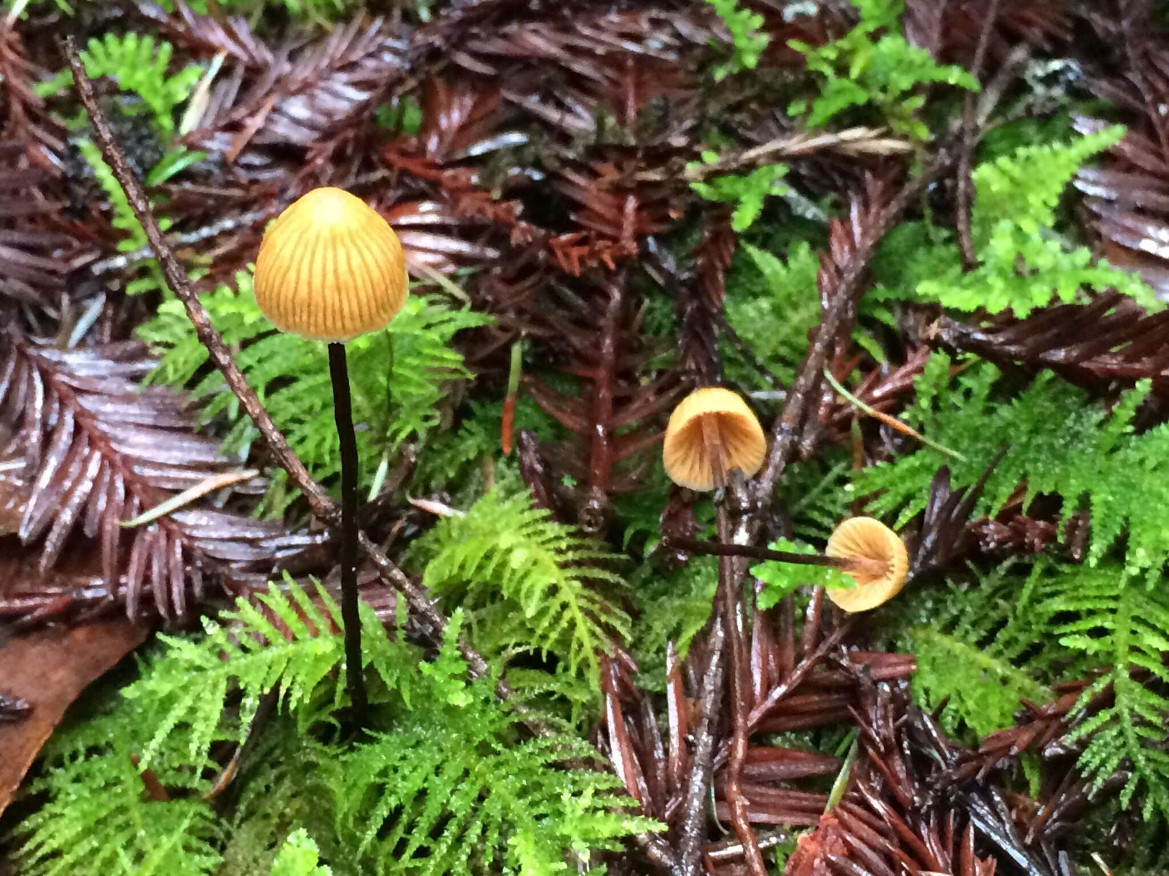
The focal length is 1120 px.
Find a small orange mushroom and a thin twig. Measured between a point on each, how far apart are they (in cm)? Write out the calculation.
Small orange mushroom: at (337, 307), depth ≈ 8.5 cm
Thin twig: at (236, 376), depth ≈ 10.7 cm
Offset in the image plane ≈ 1.5 cm
Depth offset = 10.7 - 8.5 = 2.2 cm
Straight-line distance = √(offset in the image plane² + depth offset²) = √(1.5² + 2.2²) = 2.7 cm
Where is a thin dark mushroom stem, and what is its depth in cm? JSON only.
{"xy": [350, 532], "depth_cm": 9.8}
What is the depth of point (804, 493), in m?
0.12
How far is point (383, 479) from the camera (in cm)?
12.2
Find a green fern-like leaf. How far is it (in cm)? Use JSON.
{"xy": [311, 381], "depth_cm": 12.4}
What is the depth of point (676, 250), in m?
0.14
